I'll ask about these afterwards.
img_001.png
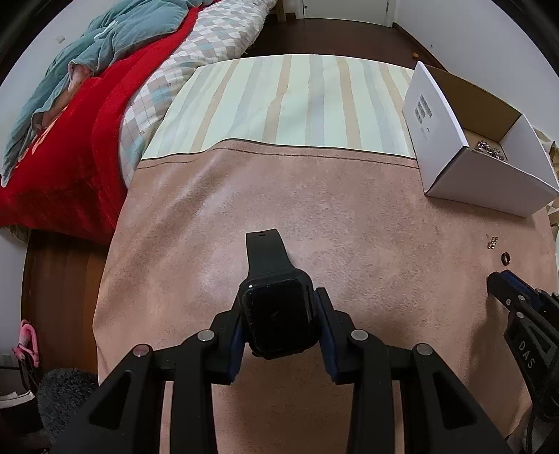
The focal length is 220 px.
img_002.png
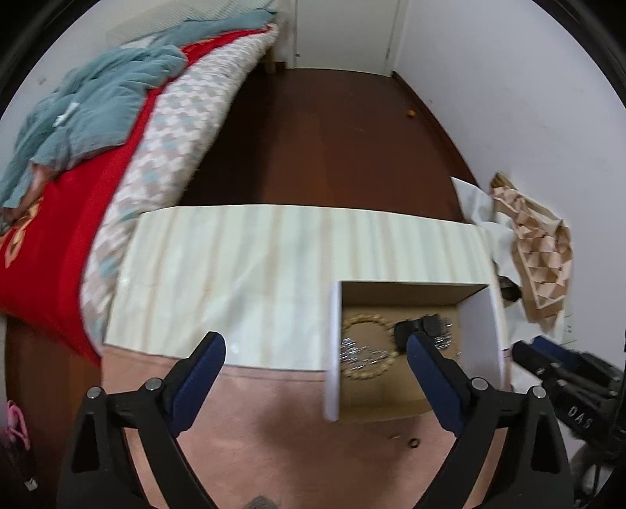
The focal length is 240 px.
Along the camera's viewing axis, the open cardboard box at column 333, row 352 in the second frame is 7 inches out.
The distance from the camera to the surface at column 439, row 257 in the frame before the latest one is 6 inches.
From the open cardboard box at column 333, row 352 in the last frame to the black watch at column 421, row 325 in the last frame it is 4 inches.
